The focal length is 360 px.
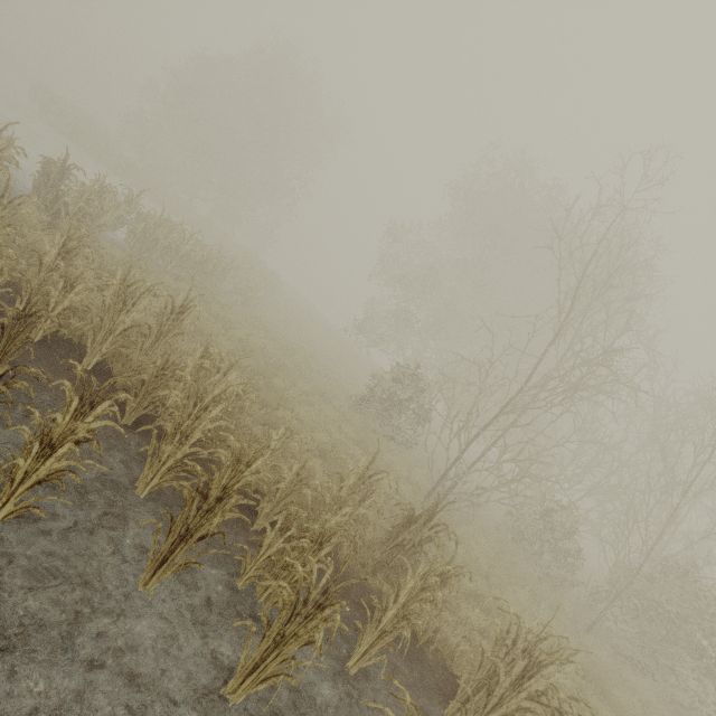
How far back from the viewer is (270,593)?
14.3 ft

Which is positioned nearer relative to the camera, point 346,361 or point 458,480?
point 458,480

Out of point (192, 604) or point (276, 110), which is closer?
point (192, 604)

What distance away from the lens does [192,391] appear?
259 inches

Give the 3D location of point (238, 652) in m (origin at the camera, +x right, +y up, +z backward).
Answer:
(-1.25, -3.10, -3.77)

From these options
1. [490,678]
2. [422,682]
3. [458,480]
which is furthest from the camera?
[458,480]

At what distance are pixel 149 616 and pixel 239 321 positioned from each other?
440 inches

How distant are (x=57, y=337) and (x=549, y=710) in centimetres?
875

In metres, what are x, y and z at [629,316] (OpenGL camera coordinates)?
(6.87, 1.06, -9.06)

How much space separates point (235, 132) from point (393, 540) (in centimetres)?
3361

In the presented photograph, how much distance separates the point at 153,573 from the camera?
3617 millimetres

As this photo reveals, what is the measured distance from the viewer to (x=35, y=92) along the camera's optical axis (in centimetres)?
2869

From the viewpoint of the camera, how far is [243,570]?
4.35m

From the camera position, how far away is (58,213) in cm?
888

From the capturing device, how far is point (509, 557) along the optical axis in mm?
10859

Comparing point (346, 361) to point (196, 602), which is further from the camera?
point (346, 361)

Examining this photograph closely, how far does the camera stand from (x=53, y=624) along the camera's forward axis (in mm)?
2961

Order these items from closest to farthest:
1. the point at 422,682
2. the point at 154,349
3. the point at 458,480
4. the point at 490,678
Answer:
the point at 490,678
the point at 422,682
the point at 154,349
the point at 458,480

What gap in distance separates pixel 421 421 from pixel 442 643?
804 centimetres

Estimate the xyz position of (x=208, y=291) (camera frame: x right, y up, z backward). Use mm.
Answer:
(-5228, 2330, -12531)
